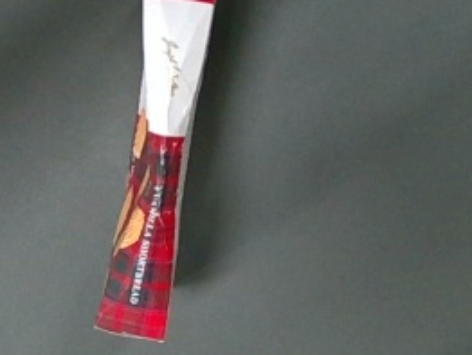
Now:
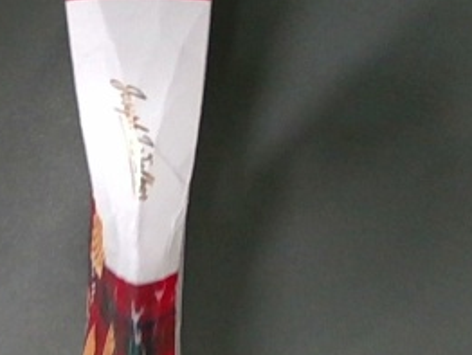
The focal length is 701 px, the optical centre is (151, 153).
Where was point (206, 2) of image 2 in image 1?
[211, 5]
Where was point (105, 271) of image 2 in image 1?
[148, 134]
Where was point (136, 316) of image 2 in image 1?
[162, 151]
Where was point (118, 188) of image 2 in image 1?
[159, 89]
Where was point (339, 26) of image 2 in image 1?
[293, 26]
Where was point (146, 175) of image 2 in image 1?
[174, 84]
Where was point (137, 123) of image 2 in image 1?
[172, 59]
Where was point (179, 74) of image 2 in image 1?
[194, 38]
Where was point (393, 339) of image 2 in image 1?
[309, 218]
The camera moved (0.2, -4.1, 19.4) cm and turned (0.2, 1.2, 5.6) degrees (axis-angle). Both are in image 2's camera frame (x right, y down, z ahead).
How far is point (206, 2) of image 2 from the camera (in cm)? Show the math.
In image 1: (211, 5)
Lens distortion: small
Without the rotation = (211, 5) rotated by (-0.2, -1.2, -5.6) degrees = (182, 3)
Parallax in x = 182 − 206 = -24 px
Pixels from centre = 182 − 151 = 31 px
Depth = (focal length × move right − pixels from centre × move ahead) ÷ parallax = (701 × 0.2 − 31 × 19.4) ÷ (-24) = (140.2 − 601.4) ÷ (-24) = -461.2 ÷ (-24) = 19.2 cm
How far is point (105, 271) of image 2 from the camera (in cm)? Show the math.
In image 1: (148, 134)
Lens distortion: small
Without the rotation = (148, 134) rotated by (-0.2, -1.2, -5.6) degrees = (132, 138)
Parallax in y = 138 − 271 = -133 px
Pixels from centre = 138 − 153 = -15 px
Depth = (focal length × move down − pixels from centre × move ahead) ÷ parallax = (701 × (-4.1) − (-15) × 19.4) ÷ (-133) = (-2874.1 − (-291)) ÷ (-133) = -2583.1 ÷ (-133) = 19.4 cm
